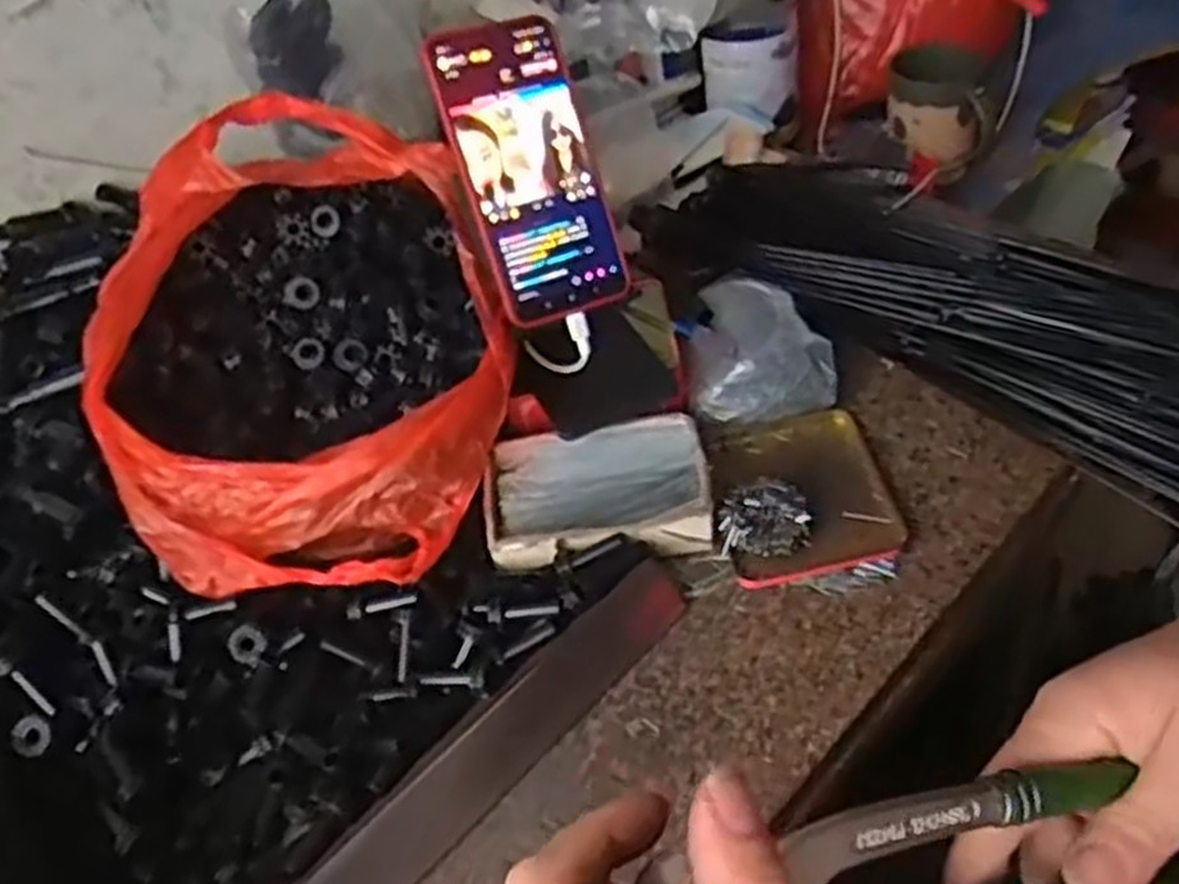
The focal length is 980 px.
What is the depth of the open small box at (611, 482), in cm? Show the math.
Opposite edges: (483, 506), (710, 484)
Physical size across the view ≈ 13.5 cm
Size in pixels = √((710 − 483)² + (506 − 484)²) = 228 px
Distance = focal length × physical size ÷ size in pixels = 980 × 13.5 ÷ 228 = 58.0 cm
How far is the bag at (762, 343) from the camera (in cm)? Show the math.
Opposite edges: (688, 351), (834, 351)
Physical size across the view ≈ 9.7 cm
Size in pixels = 834 − 688 = 146 px
Distance = focal length × physical size ÷ size in pixels = 980 × 9.7 ÷ 146 = 65.1 cm
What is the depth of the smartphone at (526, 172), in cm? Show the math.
Opposite edges: (481, 23), (572, 312)
Physical size across the view ≈ 17.2 cm
Size in pixels = √((572 − 481)² + (312 − 23)²) = 303 px
Distance = focal length × physical size ÷ size in pixels = 980 × 17.2 ÷ 303 = 55.6 cm
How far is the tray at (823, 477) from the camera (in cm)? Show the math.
Opposite edges: (732, 563), (903, 515)
Physical size across the view ≈ 10.7 cm
Size in pixels = √((903 − 732)² + (563 − 515)²) = 178 px
Distance = focal length × physical size ÷ size in pixels = 980 × 10.7 ÷ 178 = 58.9 cm
